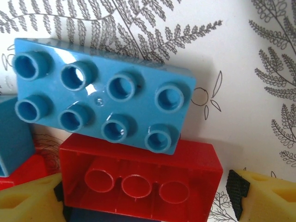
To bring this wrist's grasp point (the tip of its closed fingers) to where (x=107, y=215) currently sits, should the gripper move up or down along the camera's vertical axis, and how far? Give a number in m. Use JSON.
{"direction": "down", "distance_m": 0.017}

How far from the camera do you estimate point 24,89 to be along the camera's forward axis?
6.6cm

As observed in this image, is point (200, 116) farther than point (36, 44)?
Yes

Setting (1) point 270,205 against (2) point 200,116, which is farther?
(2) point 200,116

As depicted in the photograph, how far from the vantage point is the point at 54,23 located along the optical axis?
0.246ft

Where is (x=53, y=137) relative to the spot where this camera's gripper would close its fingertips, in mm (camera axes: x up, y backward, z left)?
(22, -3, 53)

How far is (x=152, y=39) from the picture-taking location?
2.91 inches

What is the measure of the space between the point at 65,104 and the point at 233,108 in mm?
71

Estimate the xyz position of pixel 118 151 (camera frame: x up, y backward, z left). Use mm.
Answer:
(-16, -72, 12)

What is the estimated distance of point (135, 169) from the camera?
74mm

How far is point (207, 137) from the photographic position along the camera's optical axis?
0.088 metres

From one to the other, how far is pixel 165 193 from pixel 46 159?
0.070 metres

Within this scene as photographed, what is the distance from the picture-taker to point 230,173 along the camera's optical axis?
90mm

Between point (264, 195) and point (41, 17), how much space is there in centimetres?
11.2

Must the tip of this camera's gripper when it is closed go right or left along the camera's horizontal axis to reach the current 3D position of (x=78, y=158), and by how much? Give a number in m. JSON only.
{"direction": "left", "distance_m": 0.032}

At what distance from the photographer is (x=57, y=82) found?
65 millimetres

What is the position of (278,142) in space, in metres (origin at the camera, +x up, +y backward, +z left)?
(-0.015, -0.085, -0.062)

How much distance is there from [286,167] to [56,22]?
127mm

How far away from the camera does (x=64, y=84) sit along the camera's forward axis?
0.061m

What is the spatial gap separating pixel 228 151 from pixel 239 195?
2.0 cm

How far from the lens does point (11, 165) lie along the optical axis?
8.0 centimetres

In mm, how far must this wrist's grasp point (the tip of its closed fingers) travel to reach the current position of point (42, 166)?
58

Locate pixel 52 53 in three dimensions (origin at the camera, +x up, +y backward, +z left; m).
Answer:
(0.020, -0.061, 0.033)

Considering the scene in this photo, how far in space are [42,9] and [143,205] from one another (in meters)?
0.095
